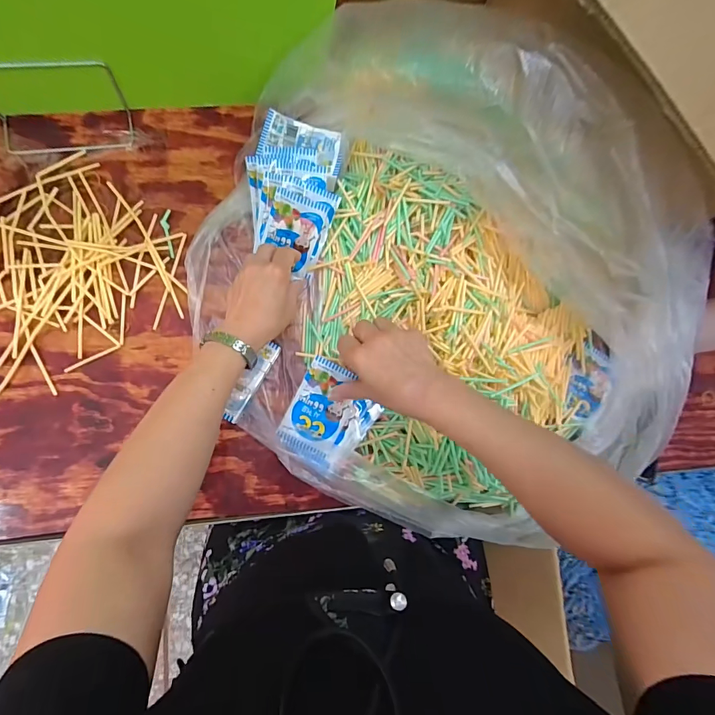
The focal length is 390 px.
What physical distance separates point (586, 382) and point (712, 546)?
1.794 ft

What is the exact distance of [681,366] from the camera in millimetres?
411

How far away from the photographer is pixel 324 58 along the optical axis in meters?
0.461

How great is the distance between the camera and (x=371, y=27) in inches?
17.22

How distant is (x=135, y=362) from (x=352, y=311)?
0.875ft

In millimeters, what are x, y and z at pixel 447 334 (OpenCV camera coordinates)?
(100, -25, 455)

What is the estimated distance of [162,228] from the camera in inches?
18.44

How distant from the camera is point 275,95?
1.621ft

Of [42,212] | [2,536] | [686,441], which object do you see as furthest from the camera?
[686,441]

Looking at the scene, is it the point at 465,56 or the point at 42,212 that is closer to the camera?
the point at 465,56

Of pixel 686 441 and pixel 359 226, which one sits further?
pixel 686 441

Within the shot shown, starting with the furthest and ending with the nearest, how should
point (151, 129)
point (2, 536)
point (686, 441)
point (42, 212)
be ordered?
point (686, 441) > point (151, 129) > point (42, 212) > point (2, 536)

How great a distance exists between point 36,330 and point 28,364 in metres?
0.039

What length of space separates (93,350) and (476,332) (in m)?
0.447

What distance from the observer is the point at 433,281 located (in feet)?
1.521

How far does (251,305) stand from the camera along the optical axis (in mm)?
383

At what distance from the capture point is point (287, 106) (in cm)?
49.2

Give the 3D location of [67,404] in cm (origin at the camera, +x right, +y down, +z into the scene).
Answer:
(-33.1, 5.4, 41.1)

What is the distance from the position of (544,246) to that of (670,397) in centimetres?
20.3

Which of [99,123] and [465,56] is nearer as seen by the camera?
[465,56]

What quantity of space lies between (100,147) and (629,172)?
1.926 feet

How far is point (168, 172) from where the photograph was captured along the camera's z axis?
19.18 inches

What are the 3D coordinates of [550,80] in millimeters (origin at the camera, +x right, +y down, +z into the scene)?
(170, -247, 376)
